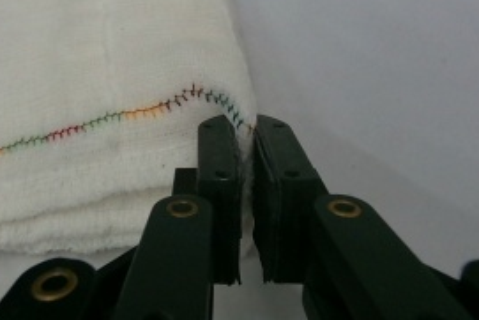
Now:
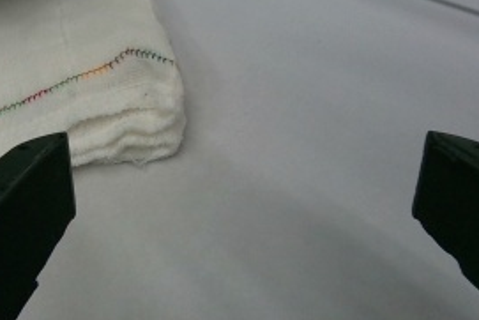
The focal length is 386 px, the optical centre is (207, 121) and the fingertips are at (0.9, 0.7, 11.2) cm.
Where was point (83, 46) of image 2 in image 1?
[131, 68]
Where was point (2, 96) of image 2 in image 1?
[20, 123]
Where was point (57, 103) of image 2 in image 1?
[92, 151]
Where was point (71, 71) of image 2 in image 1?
[112, 104]
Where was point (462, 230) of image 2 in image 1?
out of view
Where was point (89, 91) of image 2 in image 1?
[136, 141]
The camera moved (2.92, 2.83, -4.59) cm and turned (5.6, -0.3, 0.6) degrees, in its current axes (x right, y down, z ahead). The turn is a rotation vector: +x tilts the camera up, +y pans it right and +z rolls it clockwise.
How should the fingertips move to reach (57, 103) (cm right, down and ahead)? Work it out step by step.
In image 1: (92, 151)
Lens distortion: small
With the camera's turn undone = (92, 151) rotated by (-5.6, 0.3, -0.6) degrees = (93, 191)
Shift in y = 191 - 103 = 88 px
Pixels from centre = 191 - 121 = 70 px
Depth = (focal length * move down - pixels from centre * move ahead) / shift = (386 * 2.83 - 70 * (-4.59)) / 88 = (1092.38 - (-321.3)) / 88 = 1413.68 / 88 = 16.1 cm
Right of the camera = (x - centre x) * depth / focal length = (57 - 207) * 16.1 / 386 = -6.3 cm
Down from the camera = (y - centre y) * depth / focal length = (103 - 121) * 16.1 / 386 = -0.8 cm
From the fingertips = (right, down, depth) - fingertips = (-6.3, -0.8, 16.1) - (0.9, 0.7, 11.2) = (-7.2, -1.5, 4.9) cm
Would the fingertips close on that exact spot? no
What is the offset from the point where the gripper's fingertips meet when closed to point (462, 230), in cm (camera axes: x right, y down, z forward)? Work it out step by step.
In image 1: out of view, so can't triangulate
Depth by eye ~ 8.0 cm
Right of the camera = (x - centre x) * depth / focal length = (462 - 207) * 8.0 / 386 = 5.3 cm
Down from the camera = (y - centre y) * depth / focal length = (230 - 121) * 8.0 / 386 = 2.3 cm
From the fingertips = (right, down, depth) - fingertips = (5.3, 2.3, 8.0) - (0.9, 0.7, 11.2) = (4.4, 1.6, -3.2) cm
Would the fingertips close on that exact spot? maybe
